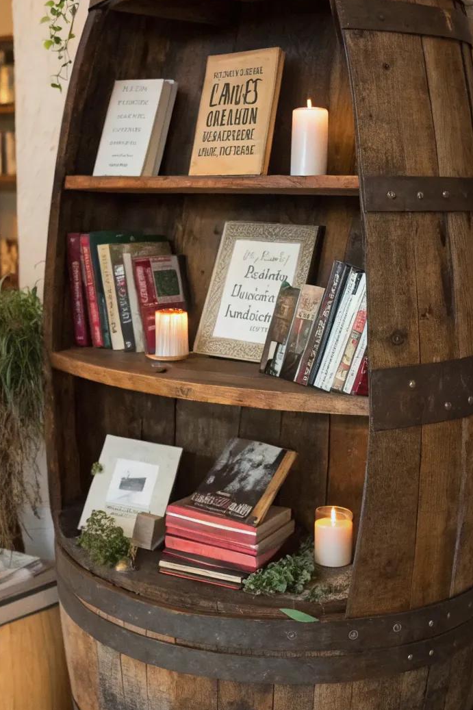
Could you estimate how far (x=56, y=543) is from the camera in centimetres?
208

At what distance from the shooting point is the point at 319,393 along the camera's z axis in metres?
1.73

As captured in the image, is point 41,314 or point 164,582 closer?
point 164,582

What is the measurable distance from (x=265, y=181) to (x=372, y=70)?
0.89 ft

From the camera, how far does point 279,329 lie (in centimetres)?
188

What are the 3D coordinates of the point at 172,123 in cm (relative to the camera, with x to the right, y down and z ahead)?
(-15, -54, 219)

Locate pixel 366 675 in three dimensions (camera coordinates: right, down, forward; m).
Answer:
(0.24, 0.59, 1.71)

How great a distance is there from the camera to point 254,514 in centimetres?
187

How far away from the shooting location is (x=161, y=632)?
1.75 metres

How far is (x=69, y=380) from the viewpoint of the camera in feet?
7.34

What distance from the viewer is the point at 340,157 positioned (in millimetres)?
1959

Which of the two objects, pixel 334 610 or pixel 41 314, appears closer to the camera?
pixel 334 610

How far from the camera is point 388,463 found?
5.34ft

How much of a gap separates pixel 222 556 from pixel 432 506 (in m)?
0.44

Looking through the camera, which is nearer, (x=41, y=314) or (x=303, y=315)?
(x=303, y=315)

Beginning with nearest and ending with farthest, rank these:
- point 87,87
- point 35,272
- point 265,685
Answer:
point 265,685 → point 87,87 → point 35,272

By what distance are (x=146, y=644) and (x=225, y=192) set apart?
37.1 inches

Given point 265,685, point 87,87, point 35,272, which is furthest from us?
point 35,272

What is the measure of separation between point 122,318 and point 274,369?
438 millimetres

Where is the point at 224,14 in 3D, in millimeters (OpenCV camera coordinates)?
(-26, -760, 2096)

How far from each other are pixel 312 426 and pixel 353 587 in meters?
0.46

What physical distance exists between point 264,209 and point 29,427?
2.66 ft

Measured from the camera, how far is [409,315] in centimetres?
164
